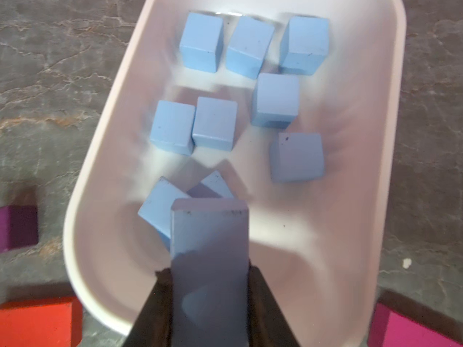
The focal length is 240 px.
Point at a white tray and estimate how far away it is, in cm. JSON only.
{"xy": [317, 222], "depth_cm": 18.0}
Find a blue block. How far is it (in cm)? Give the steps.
Pixel: (251, 36)
Opposite edges: (230, 40), (266, 53)
Size in the image = sqrt((266 - 230)^2 + (53 - 40)^2) = 38 px
True size: about 3.0 cm
Depth = focal length * true size / size in the image = 240 * 3.0 / 38 = 18.9 cm
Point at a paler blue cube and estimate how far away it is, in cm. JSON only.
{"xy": [203, 33], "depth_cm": 19.3}
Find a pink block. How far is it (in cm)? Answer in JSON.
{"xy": [402, 342], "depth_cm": 15.7}
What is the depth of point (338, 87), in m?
0.193
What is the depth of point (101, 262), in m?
0.146
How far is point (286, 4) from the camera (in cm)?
20.2
